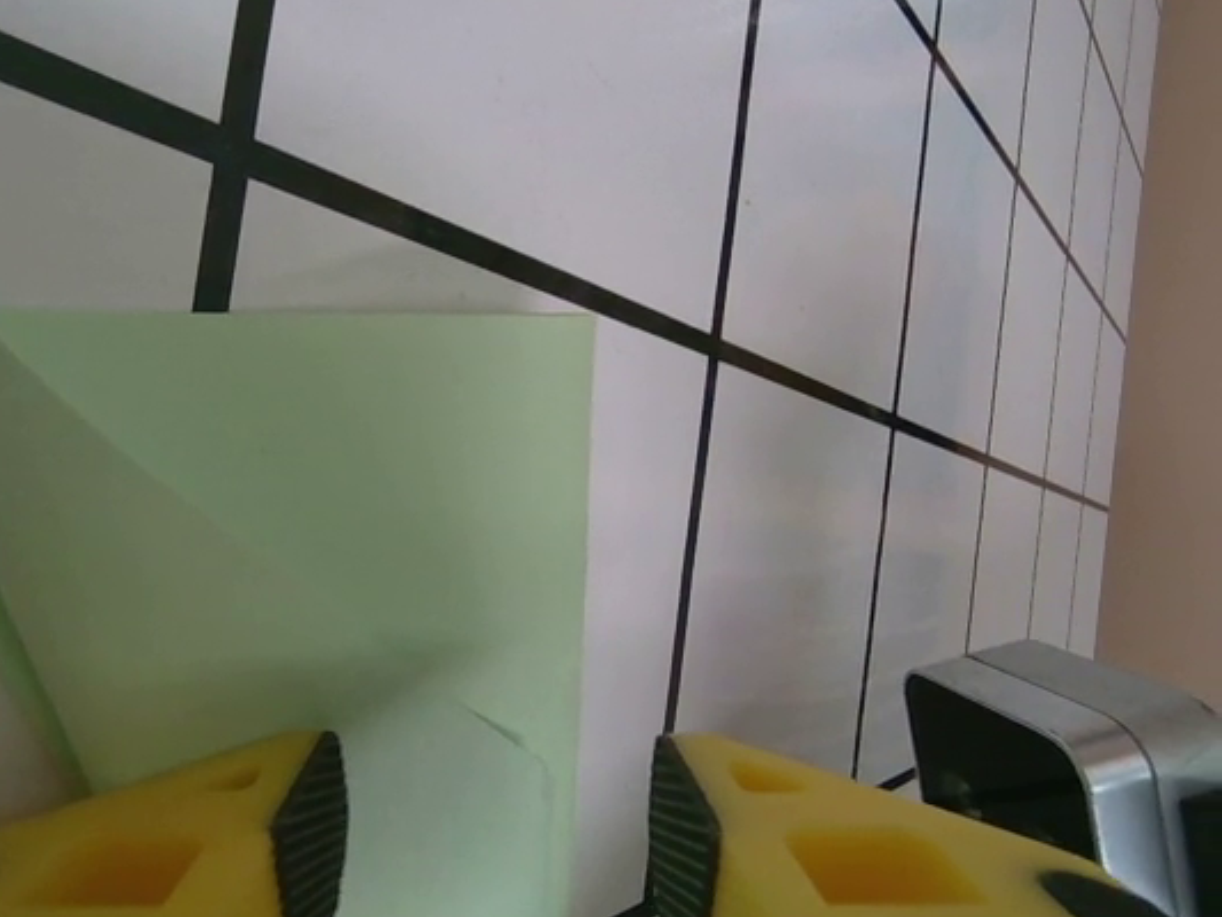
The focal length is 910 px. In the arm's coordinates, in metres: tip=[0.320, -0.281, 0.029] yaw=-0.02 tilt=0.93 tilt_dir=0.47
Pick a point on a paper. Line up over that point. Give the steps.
Paper: at (331, 553)
Going straight down, the gripper lands at: (367, 725)
Offset right in the image ~ -0.004 m
Offset up in the image ~ 0.021 m
Image right, in the arm's axes = (cos(yaw), sin(yaw)) = (cos(-0.02), sin(-0.02)) = (1.000, -0.020)
Image up, in the arm's axes = (-sin(yaw), cos(yaw)) = (0.020, 1.000)
Move = offset right * image right + offset up * image up = -0.004 * (1.000, -0.020) + 0.021 * (0.020, 1.000) = (-0.004, 0.021) m
New position = tip + move = (0.320, -0.281) + (-0.004, 0.021) = (0.316, -0.260) m
Length of the move = sqrt((-0.004)**2 + 0.021**2) = 0.021 m
Lined up before the move (within 0.02 m)? 0.021 >= 0.02, so no
